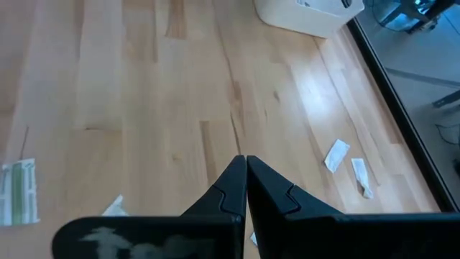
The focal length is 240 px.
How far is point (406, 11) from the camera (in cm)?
271.0
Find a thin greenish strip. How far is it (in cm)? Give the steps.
Location: (16, 188)
Opposite edges: (17, 163), (17, 224)
Span in the image = 224 − 163 = 61 px
Real span ≈ 4.9 cm
Distance from the camera = focal length × real span / span in the image = 240 × 4.9 / 61 = 19.3 cm
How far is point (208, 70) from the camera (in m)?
0.324
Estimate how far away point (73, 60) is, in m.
0.254
